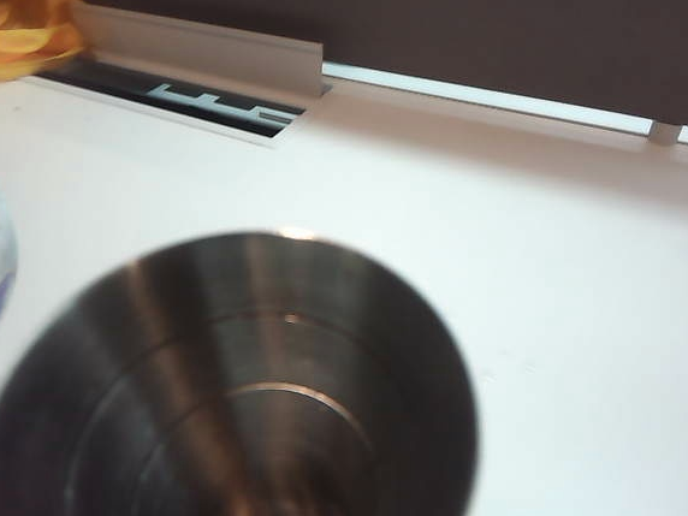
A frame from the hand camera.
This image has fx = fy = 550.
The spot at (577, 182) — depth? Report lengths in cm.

44.0

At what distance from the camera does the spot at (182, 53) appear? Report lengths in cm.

62.5

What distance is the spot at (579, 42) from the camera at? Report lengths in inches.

17.8

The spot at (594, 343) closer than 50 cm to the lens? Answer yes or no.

yes

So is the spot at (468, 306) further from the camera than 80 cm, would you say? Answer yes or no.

no

